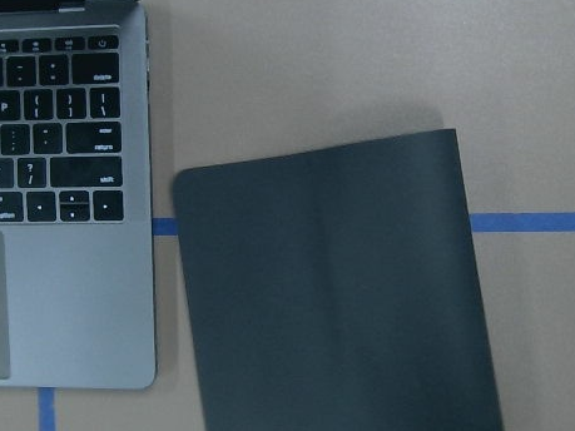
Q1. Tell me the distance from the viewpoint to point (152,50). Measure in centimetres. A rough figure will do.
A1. 32 centimetres

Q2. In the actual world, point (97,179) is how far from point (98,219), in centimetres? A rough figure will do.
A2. 2 centimetres

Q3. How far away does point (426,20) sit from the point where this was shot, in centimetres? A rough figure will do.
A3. 30 centimetres

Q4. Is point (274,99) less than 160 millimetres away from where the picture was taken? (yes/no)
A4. no

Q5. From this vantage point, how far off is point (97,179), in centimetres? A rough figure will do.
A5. 32 centimetres

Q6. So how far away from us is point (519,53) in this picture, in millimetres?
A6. 298 millimetres

